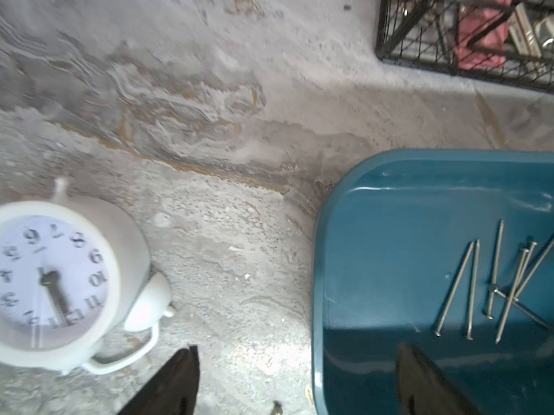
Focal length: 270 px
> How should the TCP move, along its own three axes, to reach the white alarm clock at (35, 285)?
It's 5.9 in left, 0.9 in down and 2.2 in forward.
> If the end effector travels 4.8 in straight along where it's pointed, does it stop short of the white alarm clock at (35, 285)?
No.
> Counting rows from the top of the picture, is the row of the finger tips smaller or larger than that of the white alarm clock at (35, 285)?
The row number is larger for the finger tips.
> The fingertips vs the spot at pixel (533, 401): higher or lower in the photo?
In the photo, the fingertips appear higher than the spot at pixel (533, 401).
